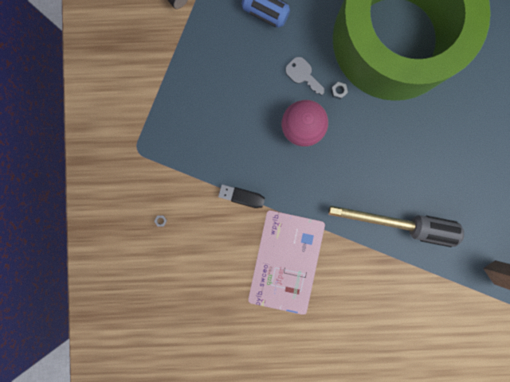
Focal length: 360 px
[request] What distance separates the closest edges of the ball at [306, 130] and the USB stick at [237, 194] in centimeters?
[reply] 5.4 centimeters.
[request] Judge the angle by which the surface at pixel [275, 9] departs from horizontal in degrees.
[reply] 8°.
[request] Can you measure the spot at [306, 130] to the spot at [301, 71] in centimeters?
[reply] 7.0 centimeters.
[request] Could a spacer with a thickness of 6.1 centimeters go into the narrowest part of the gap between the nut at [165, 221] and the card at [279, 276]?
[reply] Yes.
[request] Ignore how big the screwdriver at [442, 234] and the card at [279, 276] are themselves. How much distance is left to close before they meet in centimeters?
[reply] 1.2 centimeters.
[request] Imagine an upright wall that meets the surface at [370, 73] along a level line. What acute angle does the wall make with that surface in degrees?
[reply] 0°.
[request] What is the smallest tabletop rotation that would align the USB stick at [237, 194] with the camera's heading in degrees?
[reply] 77°.
